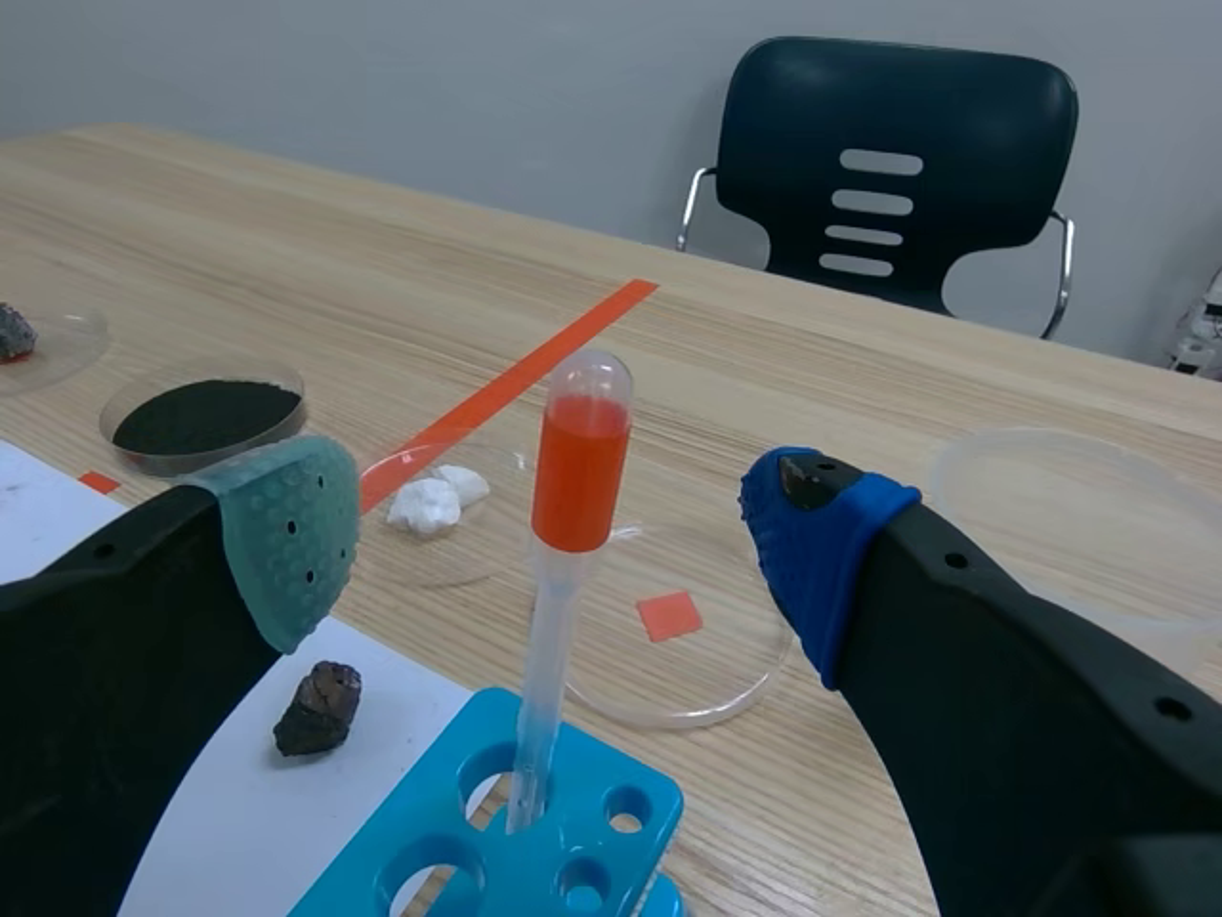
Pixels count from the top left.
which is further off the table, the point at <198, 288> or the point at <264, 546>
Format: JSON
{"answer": "point at <264, 546>"}

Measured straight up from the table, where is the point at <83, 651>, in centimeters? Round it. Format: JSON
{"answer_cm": 14}

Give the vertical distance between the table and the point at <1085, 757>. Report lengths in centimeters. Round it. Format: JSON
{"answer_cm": 15}

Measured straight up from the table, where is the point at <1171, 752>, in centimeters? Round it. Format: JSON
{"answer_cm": 16}

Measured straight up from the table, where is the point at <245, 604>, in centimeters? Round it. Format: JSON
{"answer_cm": 13}

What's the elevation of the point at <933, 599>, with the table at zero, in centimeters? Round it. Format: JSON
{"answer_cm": 15}

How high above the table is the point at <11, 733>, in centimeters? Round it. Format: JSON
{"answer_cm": 14}

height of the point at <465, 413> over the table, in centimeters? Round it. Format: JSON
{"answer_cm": 0}

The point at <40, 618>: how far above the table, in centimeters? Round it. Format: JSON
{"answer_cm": 15}

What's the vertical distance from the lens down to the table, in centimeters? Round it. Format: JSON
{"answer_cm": 21}

